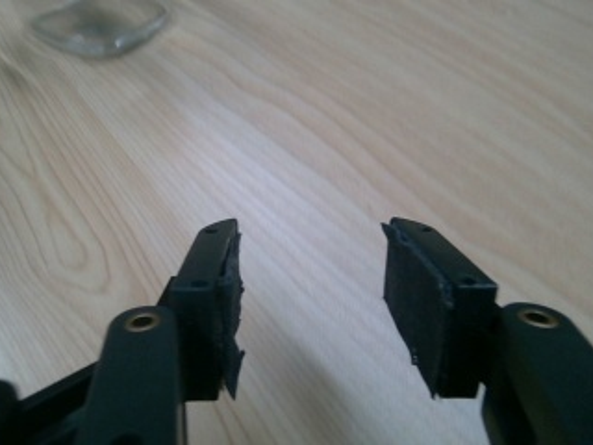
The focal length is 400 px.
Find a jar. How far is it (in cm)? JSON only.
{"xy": [100, 23], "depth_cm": 24.1}
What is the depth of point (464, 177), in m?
0.186
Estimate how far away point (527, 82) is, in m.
0.229
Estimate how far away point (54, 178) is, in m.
0.175
